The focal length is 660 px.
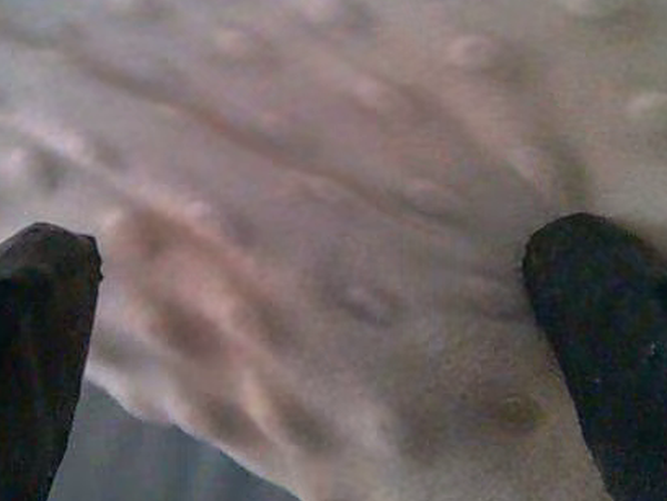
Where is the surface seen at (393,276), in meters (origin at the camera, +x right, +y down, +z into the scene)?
(0.009, 0.004, 0.107)

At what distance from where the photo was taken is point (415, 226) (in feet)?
0.36

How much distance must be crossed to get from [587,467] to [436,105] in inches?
2.41

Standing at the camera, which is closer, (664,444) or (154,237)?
(664,444)

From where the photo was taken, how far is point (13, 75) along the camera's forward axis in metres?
0.13

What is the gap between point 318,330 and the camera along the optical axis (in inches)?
4.16

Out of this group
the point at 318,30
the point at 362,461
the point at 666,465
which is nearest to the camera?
the point at 666,465

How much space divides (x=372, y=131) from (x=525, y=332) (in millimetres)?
42

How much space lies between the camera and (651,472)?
0.254ft

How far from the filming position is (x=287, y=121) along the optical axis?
0.12 meters

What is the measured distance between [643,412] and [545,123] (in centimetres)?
5.1

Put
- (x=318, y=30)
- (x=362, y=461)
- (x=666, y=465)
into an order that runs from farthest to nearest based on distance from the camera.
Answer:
(x=318, y=30), (x=362, y=461), (x=666, y=465)

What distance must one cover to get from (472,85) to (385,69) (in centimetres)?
1.6

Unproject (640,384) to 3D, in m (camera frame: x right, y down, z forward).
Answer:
(0.034, 0.015, 0.077)

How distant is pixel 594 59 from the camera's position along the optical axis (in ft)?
0.37

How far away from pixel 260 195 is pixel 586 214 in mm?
52

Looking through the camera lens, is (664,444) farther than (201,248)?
No

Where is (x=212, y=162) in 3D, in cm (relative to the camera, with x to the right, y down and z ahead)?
(-2.2, -1.6, 11.8)

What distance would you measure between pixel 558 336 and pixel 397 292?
0.082ft

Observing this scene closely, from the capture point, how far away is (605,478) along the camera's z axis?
0.278ft

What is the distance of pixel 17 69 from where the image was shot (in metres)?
0.13

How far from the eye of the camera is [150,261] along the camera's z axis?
0.12 metres

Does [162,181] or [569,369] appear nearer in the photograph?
[569,369]
